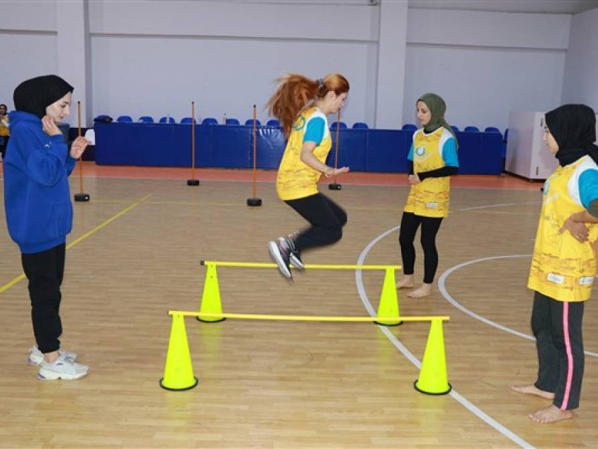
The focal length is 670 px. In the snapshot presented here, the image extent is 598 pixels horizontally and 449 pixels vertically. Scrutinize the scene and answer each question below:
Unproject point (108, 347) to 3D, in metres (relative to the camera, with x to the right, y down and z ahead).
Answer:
(-1.41, 0.91, 5.00)

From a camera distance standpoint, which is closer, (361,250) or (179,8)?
(361,250)

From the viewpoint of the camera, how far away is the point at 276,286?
689cm

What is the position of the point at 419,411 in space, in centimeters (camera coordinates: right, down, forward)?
(73, 113, 404)

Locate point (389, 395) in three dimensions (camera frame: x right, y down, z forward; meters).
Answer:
(0.58, 1.09, 4.27)

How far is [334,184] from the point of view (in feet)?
47.2

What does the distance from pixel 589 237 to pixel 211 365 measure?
103 inches

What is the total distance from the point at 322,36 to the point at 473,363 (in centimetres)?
1567

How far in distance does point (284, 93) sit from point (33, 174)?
1653 mm

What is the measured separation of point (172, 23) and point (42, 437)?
1702 centimetres

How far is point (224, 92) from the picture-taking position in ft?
65.2

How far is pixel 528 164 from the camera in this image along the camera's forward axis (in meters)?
16.6

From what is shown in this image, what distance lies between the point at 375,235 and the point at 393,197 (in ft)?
13.7

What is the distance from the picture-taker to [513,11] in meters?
19.3

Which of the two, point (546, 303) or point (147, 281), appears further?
point (147, 281)

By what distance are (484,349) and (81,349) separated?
3025 millimetres

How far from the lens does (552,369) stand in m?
4.17

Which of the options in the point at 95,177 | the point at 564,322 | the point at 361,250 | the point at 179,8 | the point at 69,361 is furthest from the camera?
the point at 179,8

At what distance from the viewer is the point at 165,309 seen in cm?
599

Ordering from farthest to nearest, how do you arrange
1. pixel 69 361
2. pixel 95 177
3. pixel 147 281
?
pixel 95 177 → pixel 147 281 → pixel 69 361

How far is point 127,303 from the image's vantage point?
20.1 ft

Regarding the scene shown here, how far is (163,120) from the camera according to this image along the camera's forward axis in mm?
19118

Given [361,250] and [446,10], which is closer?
[361,250]
